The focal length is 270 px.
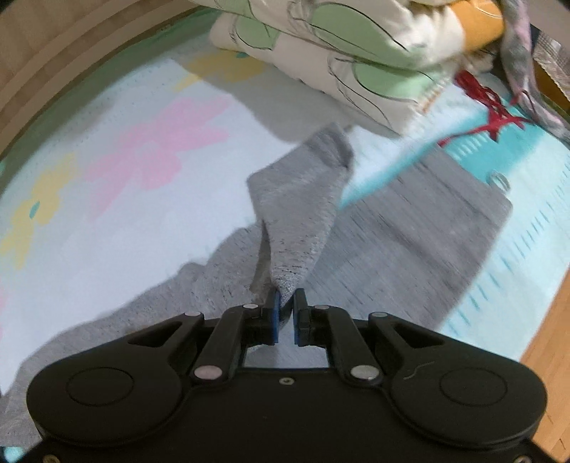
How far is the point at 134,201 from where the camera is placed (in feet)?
1.093

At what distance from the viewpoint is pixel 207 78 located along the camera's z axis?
1.507 ft

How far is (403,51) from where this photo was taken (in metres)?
0.208

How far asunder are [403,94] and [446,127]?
94 mm

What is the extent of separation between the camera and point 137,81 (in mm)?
543

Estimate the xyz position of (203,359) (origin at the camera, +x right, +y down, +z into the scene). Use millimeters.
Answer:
(-23, 32, 63)

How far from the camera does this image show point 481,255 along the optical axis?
0.225 metres

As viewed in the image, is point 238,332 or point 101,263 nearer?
point 238,332

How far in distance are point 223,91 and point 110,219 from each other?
0.294 metres

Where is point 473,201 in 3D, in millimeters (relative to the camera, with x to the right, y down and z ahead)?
(208, -44, 251)

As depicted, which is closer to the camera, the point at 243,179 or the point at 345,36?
the point at 345,36

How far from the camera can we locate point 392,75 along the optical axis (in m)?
0.264

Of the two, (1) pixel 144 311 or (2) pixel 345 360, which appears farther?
(1) pixel 144 311

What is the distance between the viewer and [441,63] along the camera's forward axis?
0.265 m

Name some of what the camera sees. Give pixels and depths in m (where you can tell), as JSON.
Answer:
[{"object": "wooden floor", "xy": [549, 331]}, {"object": "folded floral quilt", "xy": [337, 56], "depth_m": 0.288}, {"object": "red cord", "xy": [491, 106]}, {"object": "pants", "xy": [409, 228], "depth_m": 0.249}]

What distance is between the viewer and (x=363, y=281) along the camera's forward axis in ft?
0.760

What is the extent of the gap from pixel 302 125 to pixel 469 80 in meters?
0.315

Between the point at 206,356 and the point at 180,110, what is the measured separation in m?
0.478
